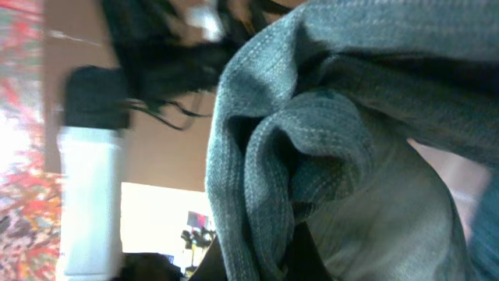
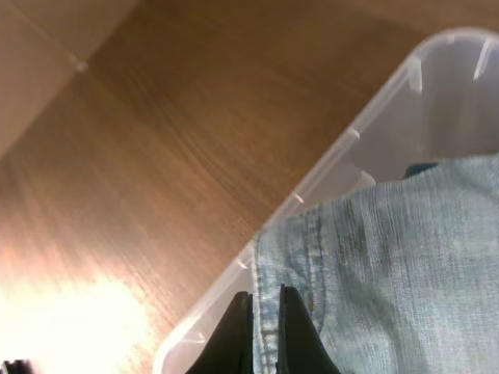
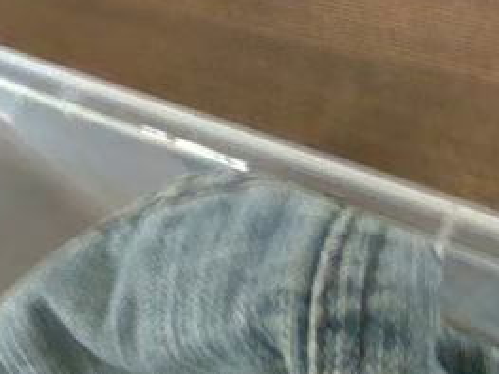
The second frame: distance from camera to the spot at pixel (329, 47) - 400 mm
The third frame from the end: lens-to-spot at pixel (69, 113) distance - 251 mm
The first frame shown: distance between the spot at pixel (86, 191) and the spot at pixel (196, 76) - 173 mm
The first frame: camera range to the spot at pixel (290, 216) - 70 mm
